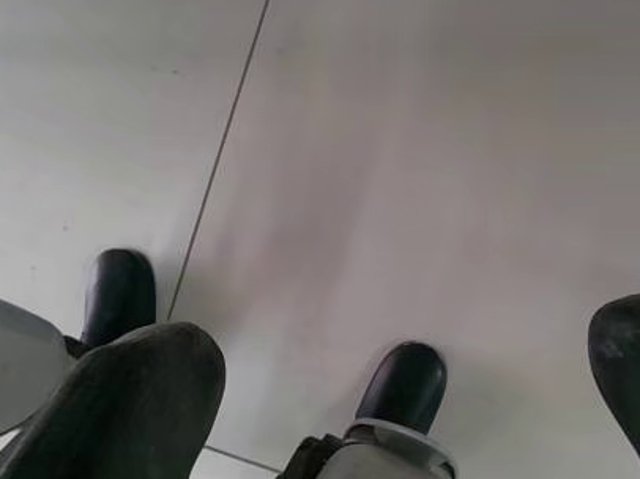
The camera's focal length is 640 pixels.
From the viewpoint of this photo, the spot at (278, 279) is 640 millimeters away.
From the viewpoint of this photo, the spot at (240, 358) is 640 millimeters away.
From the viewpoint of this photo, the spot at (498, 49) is 623 millimeters away.
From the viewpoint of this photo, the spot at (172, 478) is 84 millimeters away.
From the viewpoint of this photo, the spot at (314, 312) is 632 millimeters away.
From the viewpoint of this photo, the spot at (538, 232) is 607 millimeters away.
